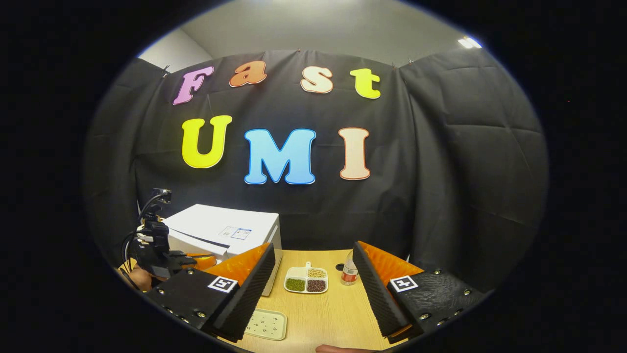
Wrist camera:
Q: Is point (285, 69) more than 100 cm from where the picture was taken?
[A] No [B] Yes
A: A
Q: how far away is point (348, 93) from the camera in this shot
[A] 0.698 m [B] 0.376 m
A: A
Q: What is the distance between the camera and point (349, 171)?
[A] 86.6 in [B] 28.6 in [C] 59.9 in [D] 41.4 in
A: B
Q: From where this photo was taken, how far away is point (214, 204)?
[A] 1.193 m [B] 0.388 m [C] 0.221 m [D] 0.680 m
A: D
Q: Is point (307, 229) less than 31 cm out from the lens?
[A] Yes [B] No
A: B
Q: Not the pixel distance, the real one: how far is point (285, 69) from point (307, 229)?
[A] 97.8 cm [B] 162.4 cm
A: A
